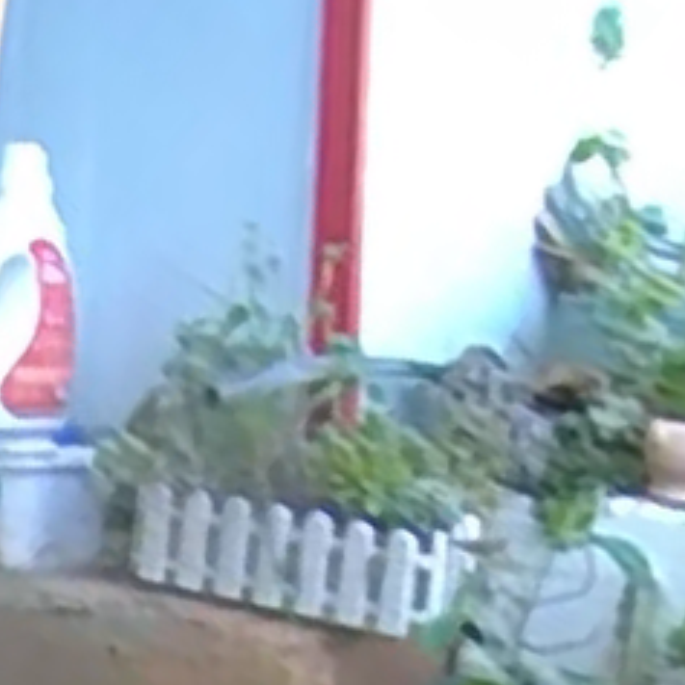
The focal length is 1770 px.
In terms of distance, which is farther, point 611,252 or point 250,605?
point 611,252

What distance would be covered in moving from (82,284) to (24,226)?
125 millimetres

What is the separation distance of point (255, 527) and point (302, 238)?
0.264 m

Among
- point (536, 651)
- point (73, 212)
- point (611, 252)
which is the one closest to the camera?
point (536, 651)

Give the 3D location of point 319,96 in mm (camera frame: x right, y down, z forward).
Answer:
(-22, -227, 1653)

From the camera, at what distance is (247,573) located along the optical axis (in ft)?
5.089

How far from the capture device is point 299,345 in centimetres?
163.7

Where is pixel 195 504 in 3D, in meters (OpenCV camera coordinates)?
(-0.132, 0.145, 1.575)

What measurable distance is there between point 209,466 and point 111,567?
0.434ft

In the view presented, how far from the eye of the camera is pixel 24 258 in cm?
170.8

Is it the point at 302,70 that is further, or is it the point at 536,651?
the point at 302,70

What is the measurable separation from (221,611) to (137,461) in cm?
16.6

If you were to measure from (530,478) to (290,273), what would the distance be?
1.060 ft

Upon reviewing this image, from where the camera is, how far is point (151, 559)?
5.221ft

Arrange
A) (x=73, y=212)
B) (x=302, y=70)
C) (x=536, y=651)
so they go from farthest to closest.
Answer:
(x=73, y=212) > (x=302, y=70) > (x=536, y=651)

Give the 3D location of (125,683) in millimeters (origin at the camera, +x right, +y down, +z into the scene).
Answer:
(-193, 304, 1563)

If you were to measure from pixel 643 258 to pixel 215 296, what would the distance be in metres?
0.619

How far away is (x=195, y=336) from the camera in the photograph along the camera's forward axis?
1699 millimetres

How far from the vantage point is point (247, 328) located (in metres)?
1.635

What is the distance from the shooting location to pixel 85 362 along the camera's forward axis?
1812 mm

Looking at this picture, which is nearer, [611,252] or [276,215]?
[276,215]

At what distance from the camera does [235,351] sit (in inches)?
65.16

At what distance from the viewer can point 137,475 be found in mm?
1610
